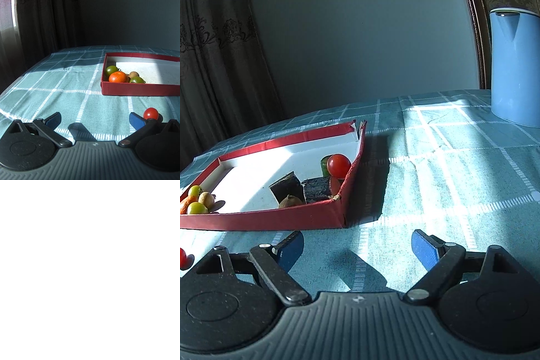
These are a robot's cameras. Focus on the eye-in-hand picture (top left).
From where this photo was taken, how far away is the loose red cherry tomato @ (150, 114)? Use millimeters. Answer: 135 millimeters or so.
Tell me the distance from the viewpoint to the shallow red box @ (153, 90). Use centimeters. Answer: Estimated at 17.9 centimeters.
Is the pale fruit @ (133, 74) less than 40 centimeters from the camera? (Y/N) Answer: Y.
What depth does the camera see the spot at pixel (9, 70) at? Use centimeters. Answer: About 55.9 centimeters from the camera.
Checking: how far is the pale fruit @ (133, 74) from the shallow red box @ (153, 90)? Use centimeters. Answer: Straight line: 6.0 centimeters.
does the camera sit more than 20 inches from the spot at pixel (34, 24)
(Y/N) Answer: Y.
